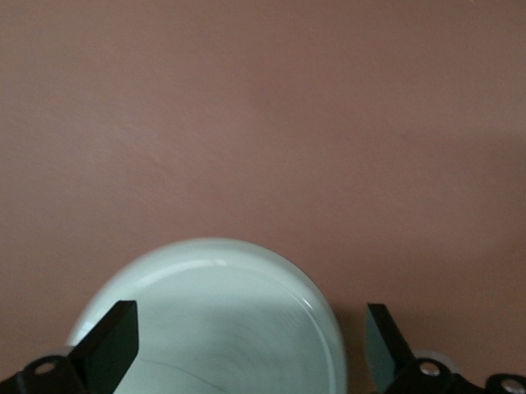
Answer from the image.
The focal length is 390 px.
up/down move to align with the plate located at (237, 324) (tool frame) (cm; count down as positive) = 4.9
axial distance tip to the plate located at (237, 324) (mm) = 83
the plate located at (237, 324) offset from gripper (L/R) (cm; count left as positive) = 1.6
